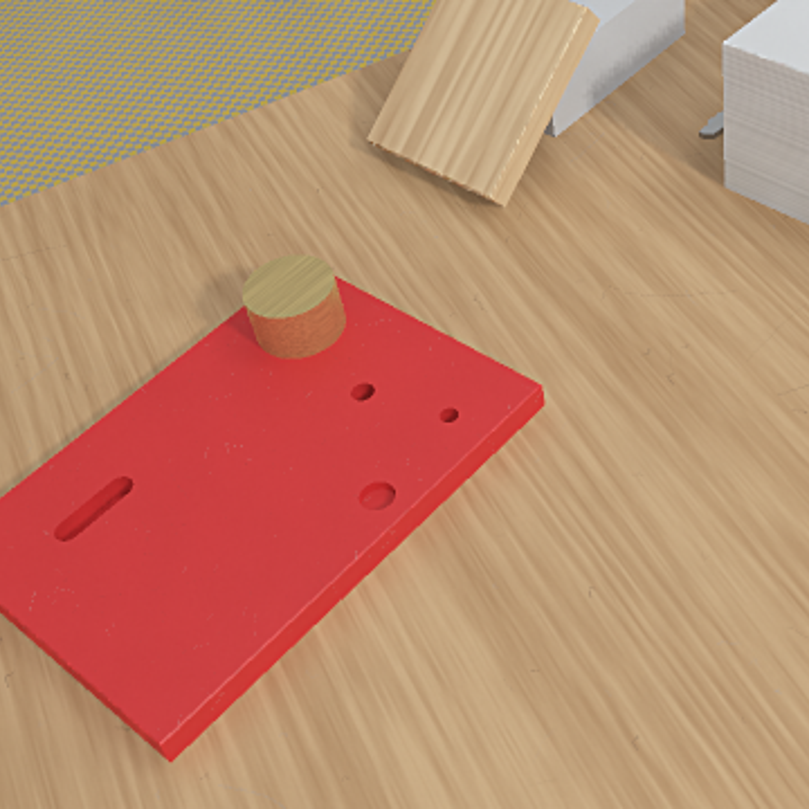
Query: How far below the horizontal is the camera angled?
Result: 45°
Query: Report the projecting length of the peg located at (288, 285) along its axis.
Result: 0.019 m
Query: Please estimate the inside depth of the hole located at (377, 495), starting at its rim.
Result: 0.004 m
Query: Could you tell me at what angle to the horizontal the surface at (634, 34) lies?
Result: 90°
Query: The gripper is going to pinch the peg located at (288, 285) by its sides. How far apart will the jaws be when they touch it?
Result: 0.032 m
